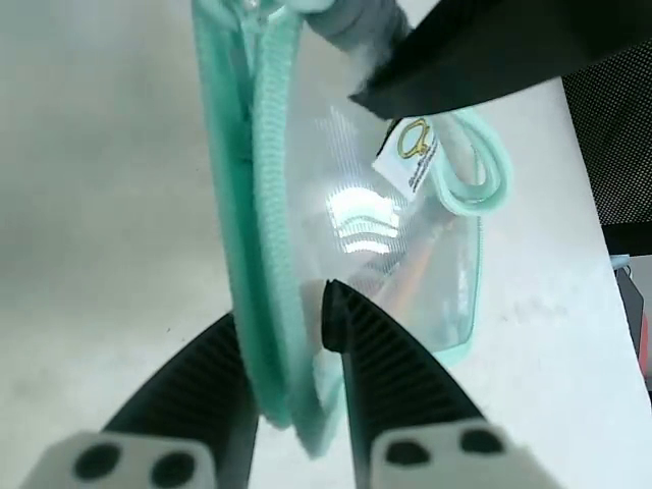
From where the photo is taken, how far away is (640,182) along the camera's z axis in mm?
526

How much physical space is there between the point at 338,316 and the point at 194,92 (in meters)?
0.13

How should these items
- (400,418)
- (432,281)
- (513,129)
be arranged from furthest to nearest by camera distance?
(513,129)
(432,281)
(400,418)

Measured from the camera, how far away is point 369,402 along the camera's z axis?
0.09 m

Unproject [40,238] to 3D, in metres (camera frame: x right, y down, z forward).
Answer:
(-0.096, 0.000, 0.159)

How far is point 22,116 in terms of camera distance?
16.1cm

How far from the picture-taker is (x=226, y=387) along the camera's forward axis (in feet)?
0.31

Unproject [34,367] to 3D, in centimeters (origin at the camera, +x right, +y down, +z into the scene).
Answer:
(-9.2, 4.2, 15.0)

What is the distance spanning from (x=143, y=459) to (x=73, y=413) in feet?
0.33

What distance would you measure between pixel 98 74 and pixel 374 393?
16.1cm

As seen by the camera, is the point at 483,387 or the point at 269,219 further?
the point at 483,387

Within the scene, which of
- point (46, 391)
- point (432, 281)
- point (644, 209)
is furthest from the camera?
point (644, 209)

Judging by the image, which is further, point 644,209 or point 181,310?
point 644,209

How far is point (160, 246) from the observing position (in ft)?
0.61

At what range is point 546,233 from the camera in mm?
383

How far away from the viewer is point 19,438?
0.14 m

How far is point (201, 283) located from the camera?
0.19 metres

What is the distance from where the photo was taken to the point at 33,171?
0.16 metres

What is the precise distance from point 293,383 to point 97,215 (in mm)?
108

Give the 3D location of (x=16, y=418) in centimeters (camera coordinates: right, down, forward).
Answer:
(-9.4, 5.6, 14.4)

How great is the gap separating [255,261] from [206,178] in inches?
4.36

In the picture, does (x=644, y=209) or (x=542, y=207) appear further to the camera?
(x=644, y=209)

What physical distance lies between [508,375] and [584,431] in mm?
115
